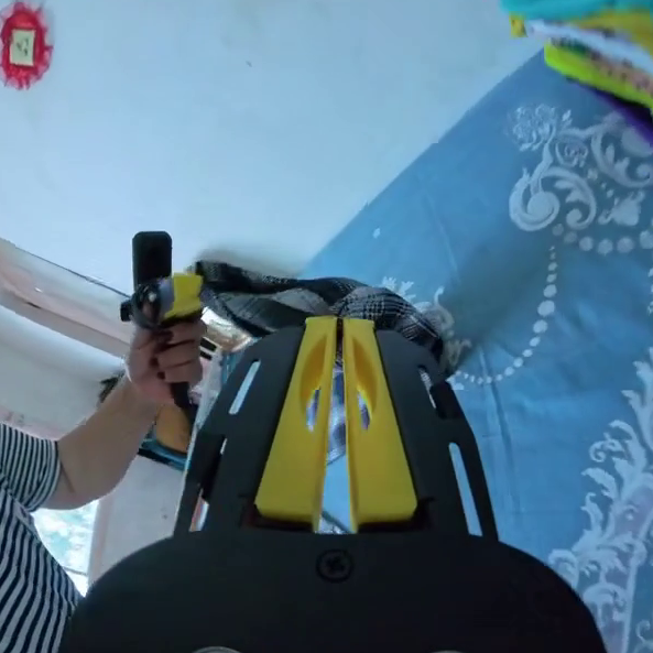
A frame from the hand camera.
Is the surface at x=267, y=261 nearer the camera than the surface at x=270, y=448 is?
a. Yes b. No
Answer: b
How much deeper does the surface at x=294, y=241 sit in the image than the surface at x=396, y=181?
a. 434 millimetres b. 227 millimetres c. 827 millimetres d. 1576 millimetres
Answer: b
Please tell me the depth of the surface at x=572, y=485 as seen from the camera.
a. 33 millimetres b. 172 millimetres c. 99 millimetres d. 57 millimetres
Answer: b
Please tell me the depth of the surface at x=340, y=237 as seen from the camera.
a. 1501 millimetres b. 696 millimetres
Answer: b
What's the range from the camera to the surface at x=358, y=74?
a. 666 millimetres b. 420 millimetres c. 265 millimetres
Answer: b
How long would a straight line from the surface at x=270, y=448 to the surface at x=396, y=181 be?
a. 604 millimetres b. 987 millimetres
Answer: a
